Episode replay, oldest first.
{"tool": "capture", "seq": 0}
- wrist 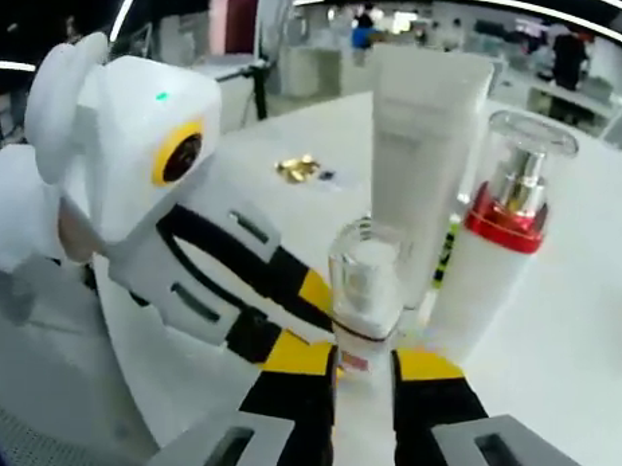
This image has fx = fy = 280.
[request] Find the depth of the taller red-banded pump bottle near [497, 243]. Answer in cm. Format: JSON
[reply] {"value_cm": 9.9}
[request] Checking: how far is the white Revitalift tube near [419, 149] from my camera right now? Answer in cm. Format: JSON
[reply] {"value_cm": 11.8}
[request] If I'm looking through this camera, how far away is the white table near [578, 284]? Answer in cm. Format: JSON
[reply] {"value_cm": 19.4}
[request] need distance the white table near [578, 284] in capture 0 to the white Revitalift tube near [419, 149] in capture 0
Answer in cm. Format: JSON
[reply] {"value_cm": 25.5}
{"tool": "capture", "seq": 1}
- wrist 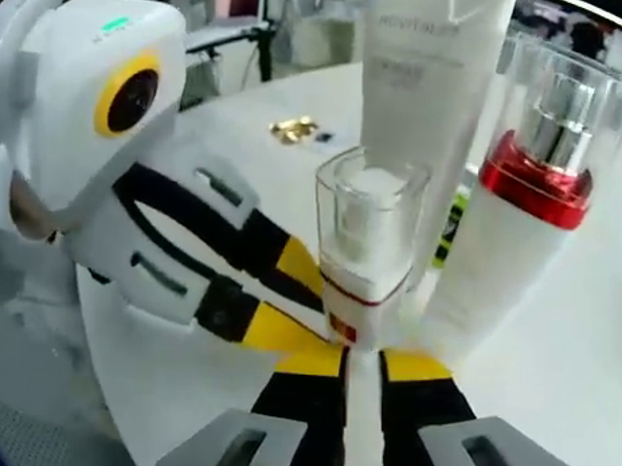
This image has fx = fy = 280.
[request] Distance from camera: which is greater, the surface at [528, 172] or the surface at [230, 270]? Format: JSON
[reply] {"value": "surface at [230, 270]"}
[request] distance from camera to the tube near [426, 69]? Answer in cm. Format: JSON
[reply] {"value_cm": 7.6}
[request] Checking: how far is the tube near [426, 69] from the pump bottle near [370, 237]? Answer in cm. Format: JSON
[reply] {"value_cm": 5.8}
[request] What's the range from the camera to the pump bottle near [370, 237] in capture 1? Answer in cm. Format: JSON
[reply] {"value_cm": 8.3}
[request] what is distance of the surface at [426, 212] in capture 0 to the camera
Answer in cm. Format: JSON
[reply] {"value_cm": 13.1}
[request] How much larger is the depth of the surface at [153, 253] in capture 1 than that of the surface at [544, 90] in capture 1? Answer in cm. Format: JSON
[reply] {"value_cm": 5.5}
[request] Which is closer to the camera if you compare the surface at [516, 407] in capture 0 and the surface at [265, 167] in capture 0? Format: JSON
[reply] {"value": "surface at [516, 407] in capture 0"}
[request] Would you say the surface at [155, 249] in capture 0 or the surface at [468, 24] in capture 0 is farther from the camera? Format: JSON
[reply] {"value": "surface at [468, 24] in capture 0"}
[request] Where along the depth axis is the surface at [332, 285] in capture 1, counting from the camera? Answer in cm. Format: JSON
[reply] {"value_cm": 10.6}
